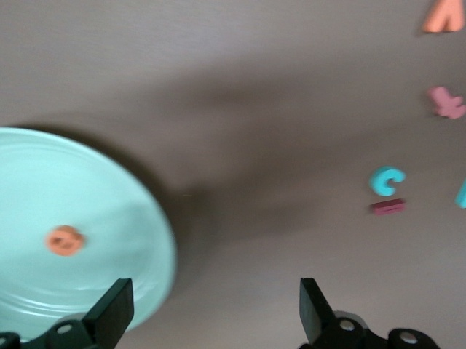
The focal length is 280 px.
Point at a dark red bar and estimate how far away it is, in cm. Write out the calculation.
Pixel: (392, 206)
Edge pixels: (373, 210), (404, 204)
Size in the image = √((404 - 373)² + (210 - 204)²) = 32 px
True size ≈ 2.8 cm
Depth = focal length · true size / size in the image = 280 · 2.8 / 32 = 24.5 cm
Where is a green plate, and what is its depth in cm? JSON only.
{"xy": [57, 182], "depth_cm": 21.2}
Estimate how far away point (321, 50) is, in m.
0.198
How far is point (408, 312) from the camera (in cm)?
31.3
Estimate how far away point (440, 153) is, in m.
0.238
